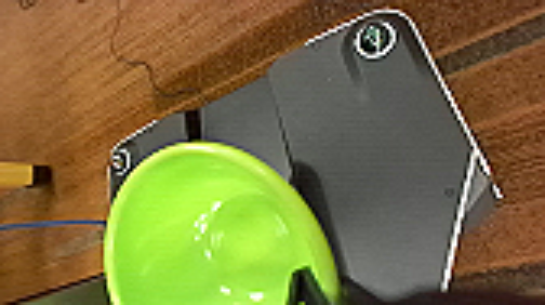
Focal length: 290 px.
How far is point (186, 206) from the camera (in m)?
0.160
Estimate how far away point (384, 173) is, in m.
0.393
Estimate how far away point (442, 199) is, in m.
0.353
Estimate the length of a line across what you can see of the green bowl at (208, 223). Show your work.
True size ≈ 10.0 cm
Edges: (108, 223), (316, 223)
Size in pixels = 316 - 108 = 208 px
